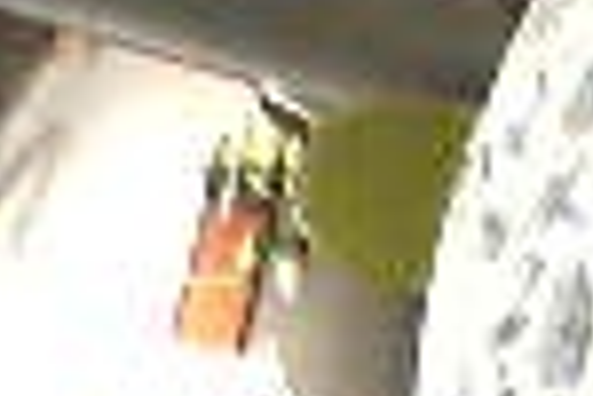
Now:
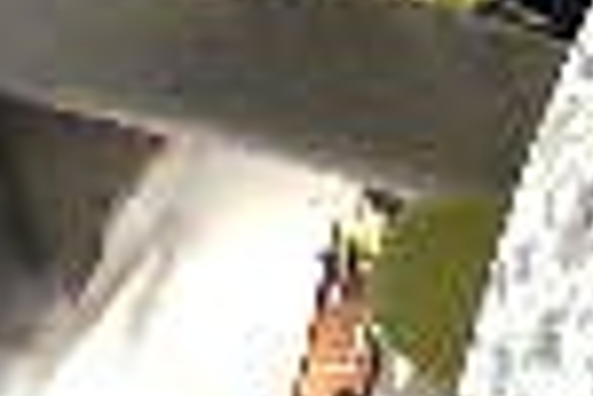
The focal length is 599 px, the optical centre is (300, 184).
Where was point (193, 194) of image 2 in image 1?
[74, 104]
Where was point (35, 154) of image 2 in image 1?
out of view
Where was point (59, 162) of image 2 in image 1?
out of view
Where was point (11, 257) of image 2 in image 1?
out of view
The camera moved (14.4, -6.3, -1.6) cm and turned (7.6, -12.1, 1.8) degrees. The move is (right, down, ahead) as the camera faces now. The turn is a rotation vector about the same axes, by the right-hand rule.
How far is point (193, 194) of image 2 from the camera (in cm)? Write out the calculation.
Same point in image 1: (74, 104)
Lens distortion: too large to triangulate
Depth ≈ 521.1 cm
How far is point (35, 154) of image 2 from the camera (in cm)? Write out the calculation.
Same point in image 1: out of view, so can't triangulate
Depth ≈ 255.3 cm
